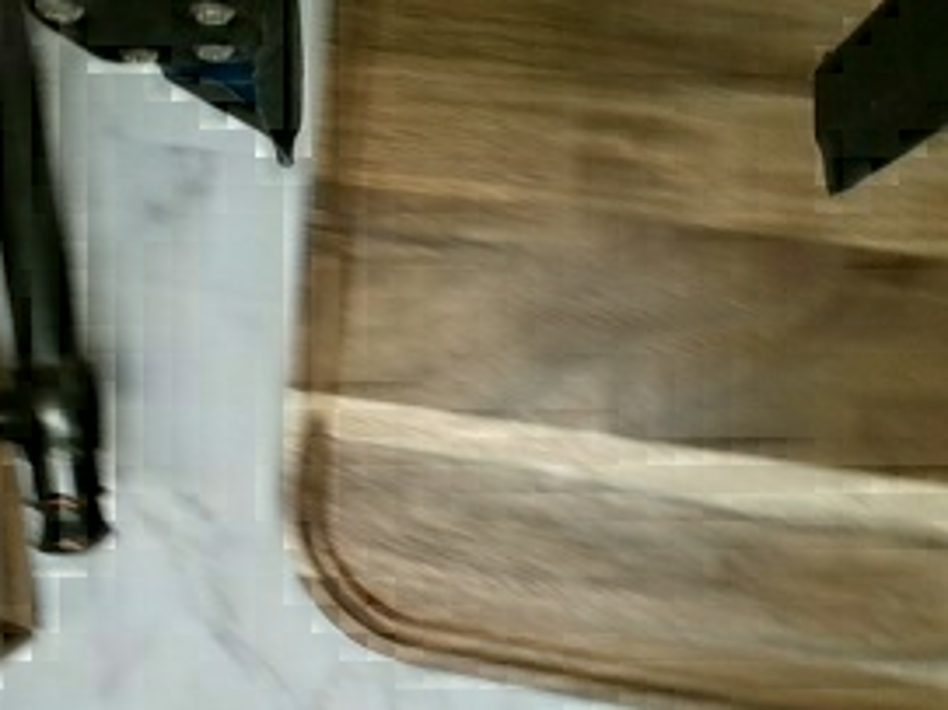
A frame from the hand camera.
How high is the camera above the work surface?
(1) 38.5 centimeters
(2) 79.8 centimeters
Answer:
1
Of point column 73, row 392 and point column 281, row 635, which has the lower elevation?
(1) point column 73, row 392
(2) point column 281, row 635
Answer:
2
